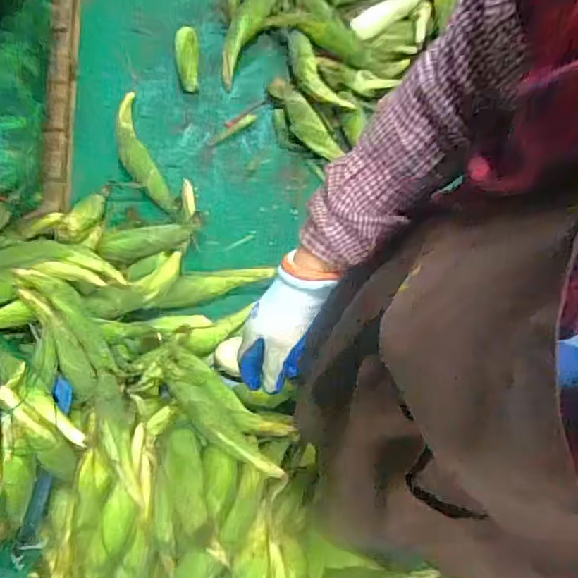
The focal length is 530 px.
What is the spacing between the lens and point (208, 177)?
162.8cm

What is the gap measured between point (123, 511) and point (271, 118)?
122.9cm

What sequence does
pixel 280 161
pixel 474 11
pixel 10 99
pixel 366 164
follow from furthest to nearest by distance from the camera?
pixel 280 161 → pixel 10 99 → pixel 366 164 → pixel 474 11

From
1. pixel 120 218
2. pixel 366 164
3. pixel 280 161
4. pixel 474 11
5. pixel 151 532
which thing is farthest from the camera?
pixel 280 161

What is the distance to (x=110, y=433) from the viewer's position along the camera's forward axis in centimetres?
108.5

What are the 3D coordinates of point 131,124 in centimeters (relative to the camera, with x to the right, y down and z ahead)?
(-47.8, -46.3, 161.2)

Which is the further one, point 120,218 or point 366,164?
point 120,218

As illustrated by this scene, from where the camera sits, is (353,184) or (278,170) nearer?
(353,184)

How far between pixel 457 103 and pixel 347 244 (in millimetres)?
131

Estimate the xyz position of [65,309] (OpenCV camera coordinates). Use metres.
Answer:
(-0.543, 0.051, 1.215)

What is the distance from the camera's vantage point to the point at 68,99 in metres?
1.610

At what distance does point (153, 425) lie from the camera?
113.9 centimetres

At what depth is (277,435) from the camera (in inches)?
45.18

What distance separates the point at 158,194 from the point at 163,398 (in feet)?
2.066

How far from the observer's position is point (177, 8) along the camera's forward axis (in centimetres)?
210.3

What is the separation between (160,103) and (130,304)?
2.231 ft

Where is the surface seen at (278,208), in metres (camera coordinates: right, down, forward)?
(-0.052, -0.213, 1.626)

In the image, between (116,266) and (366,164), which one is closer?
(366,164)

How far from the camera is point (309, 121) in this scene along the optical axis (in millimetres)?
1669

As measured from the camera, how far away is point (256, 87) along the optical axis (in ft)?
6.027

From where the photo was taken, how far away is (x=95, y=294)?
1323 mm

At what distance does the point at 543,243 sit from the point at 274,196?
1.392m

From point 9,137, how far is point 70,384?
568 millimetres
